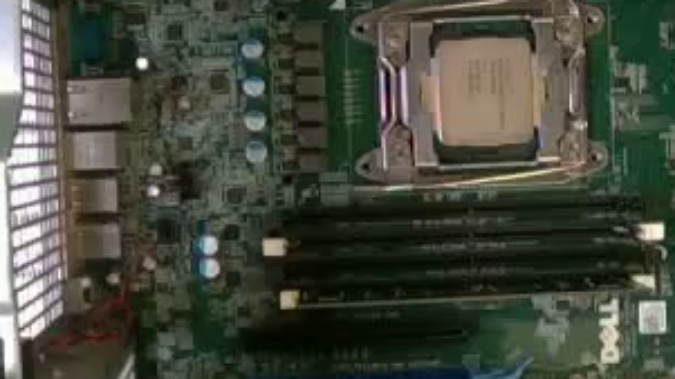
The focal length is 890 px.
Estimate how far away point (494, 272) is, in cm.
35.7
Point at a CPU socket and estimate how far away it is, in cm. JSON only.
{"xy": [481, 75], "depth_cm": 35.0}
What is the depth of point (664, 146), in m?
0.356
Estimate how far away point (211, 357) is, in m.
0.361
